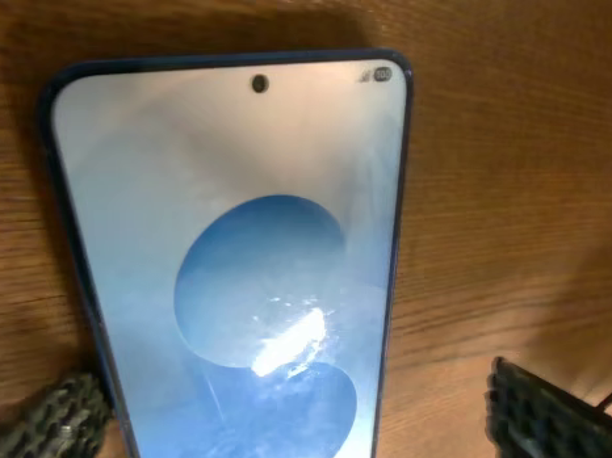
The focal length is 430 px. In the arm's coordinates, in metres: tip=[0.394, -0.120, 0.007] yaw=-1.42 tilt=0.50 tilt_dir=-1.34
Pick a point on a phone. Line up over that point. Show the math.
Phone: pixel (226, 159)
Spot straight below the gripper: (275, 359)
Gap right in the image: about -0.009 m
Gap up in the image: about 0.050 m
Image right, in the arm's axes = (cos(yaw), sin(yaw)) = (cos(-1.42), sin(-1.42)) = (0.150, -0.989)
Image up, in the arm's axes = (-sin(yaw), cos(yaw)) = (0.989, 0.150)
Move = gap right * image right + gap up * image up = -0.009 * (0.150, -0.989) + 0.050 * (0.989, 0.150) = (0.048, 0.016) m
Goal = tip + move = (0.394, -0.120) + (0.048, 0.016) = (0.442, -0.104) m
Length of the move = sqrt(0.048^2 + 0.016^2) = 0.051 m
Lined up before moving (within 0.02 m)? 0.051 >= 0.02, so no
